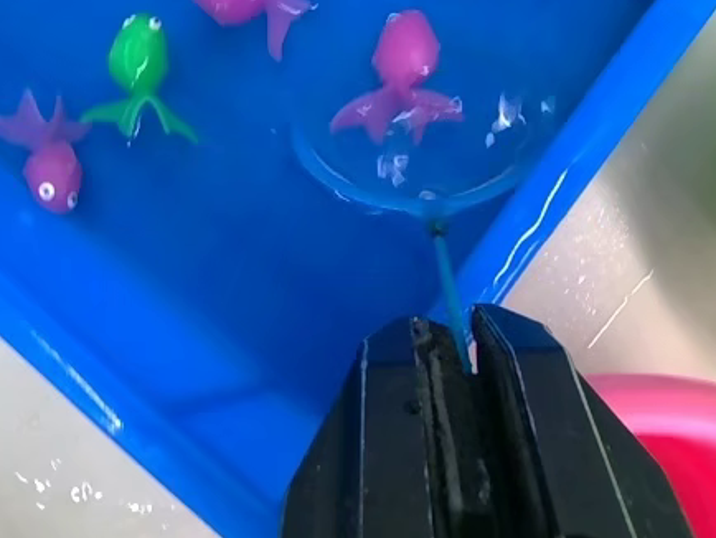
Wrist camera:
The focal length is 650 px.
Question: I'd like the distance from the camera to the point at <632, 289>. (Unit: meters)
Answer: 0.184

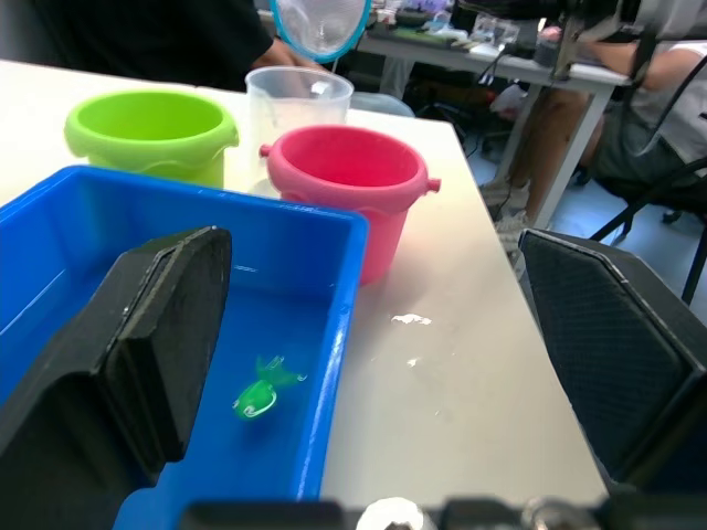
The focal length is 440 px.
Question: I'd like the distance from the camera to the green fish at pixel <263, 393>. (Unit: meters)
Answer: 0.227

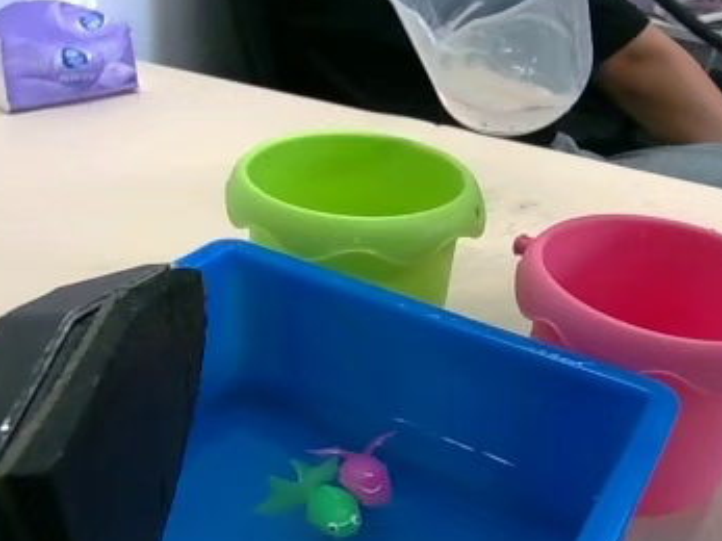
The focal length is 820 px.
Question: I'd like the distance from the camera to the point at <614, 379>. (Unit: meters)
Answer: 0.271

